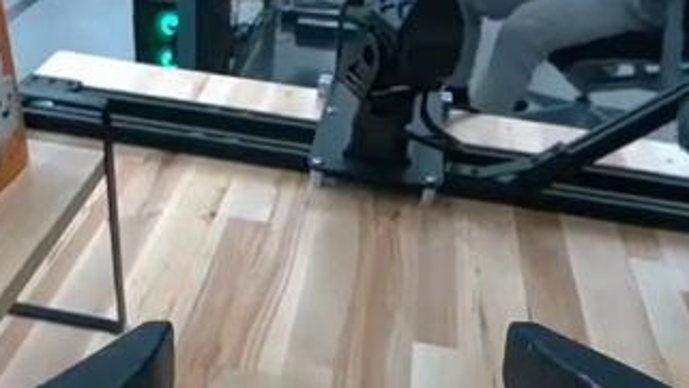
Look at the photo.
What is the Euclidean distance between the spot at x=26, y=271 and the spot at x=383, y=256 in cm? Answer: 33.2 cm.
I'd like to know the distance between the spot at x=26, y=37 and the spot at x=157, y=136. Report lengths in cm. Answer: 265.1 cm.
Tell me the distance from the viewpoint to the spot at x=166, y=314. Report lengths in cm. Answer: 50.1 cm.
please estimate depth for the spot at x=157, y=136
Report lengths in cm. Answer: 68.7 cm.
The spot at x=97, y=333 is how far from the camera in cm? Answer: 47.6 cm.
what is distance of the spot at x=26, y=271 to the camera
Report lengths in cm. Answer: 31.5 cm.
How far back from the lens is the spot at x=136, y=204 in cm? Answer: 60.9 cm.
